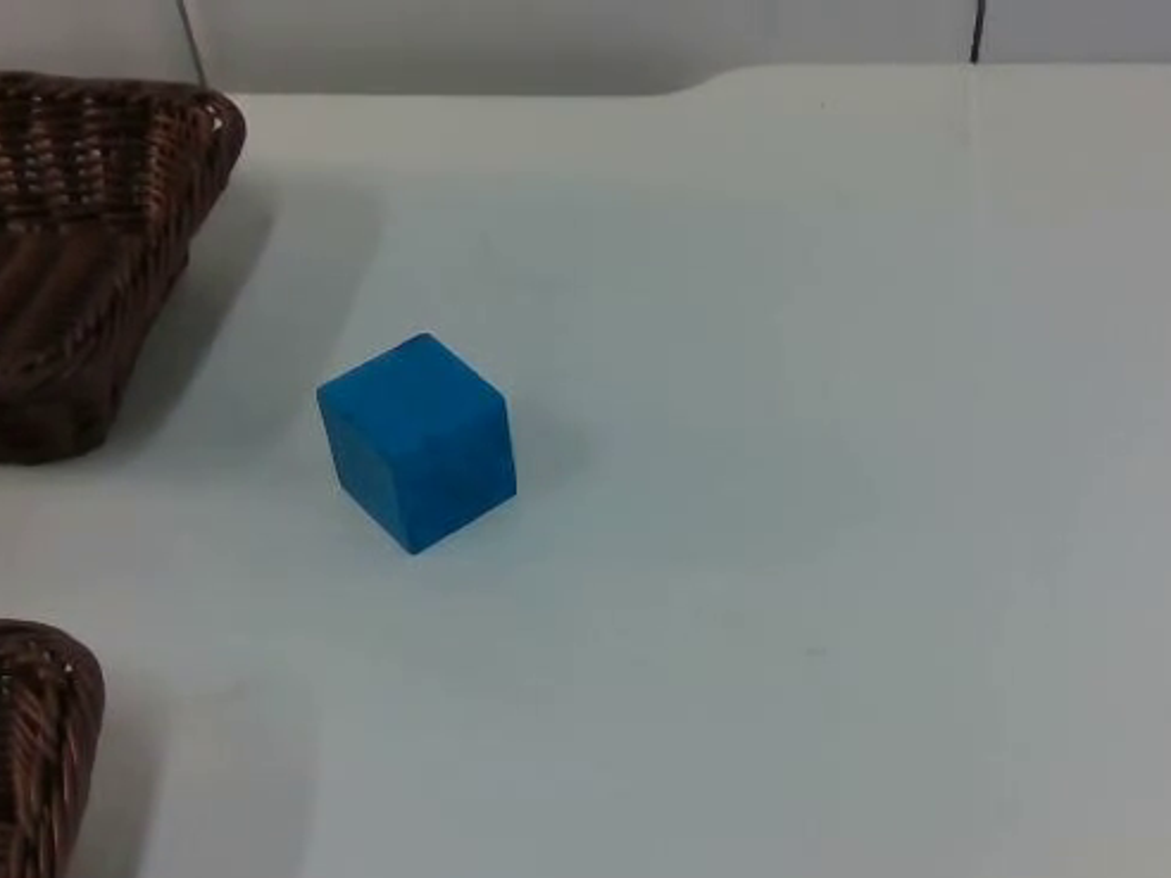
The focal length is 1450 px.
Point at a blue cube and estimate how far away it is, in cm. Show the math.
Location: (420, 446)
Edge pixels: (379, 358), (466, 525)
Size in the image = sqrt((466 - 379)^2 + (525 - 358)^2) = 188 px
True size: about 6.7 cm
Depth = focal length * true size / size in the image = 1450 * 6.7 / 188 = 51.7 cm
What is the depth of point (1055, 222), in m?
0.632
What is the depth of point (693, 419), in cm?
56.5
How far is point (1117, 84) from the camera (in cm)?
70.0
